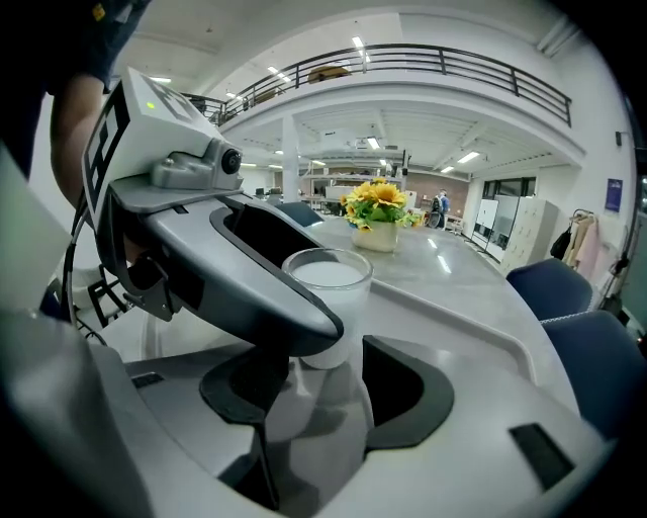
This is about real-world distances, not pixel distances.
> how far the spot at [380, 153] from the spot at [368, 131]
roughly 6.0 feet
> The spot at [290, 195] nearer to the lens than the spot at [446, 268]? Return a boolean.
false
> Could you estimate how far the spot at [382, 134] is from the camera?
roughly 9.6 feet
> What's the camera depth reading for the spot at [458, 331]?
roughly 0.4 feet
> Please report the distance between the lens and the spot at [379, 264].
roughly 1.0 feet
